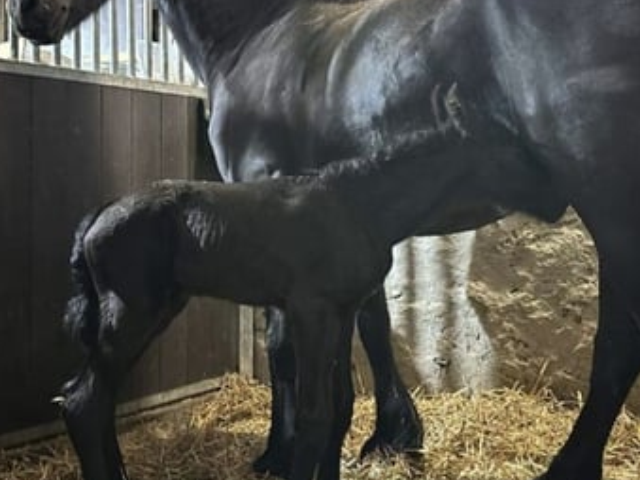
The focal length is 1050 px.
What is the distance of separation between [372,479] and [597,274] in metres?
0.83

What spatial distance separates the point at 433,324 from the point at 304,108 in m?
0.80

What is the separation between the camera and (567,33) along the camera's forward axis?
8.32 feet

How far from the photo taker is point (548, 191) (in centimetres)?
258

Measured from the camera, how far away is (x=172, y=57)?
10.8 feet

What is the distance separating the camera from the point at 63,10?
2.85 m

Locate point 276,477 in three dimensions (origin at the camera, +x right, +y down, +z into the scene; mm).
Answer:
(-113, 627, 2764)

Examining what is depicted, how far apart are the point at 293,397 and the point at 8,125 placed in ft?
3.62

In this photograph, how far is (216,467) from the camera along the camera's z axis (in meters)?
2.80

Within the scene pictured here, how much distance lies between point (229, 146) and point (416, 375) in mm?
886

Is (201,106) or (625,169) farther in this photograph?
(201,106)

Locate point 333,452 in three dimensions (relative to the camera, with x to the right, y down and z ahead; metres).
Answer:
(0.03, 0.53, 2.60)

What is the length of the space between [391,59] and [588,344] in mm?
1030

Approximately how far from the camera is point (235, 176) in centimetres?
291

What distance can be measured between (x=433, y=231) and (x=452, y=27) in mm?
523

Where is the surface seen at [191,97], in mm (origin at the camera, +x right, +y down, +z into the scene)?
(-390, -436, 3246)

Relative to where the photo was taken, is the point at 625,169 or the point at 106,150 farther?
the point at 106,150

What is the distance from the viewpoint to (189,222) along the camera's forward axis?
2561mm

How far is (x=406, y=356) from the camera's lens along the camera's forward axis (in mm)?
3168

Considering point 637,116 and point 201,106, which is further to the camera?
point 201,106

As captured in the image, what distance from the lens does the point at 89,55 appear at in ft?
10.6
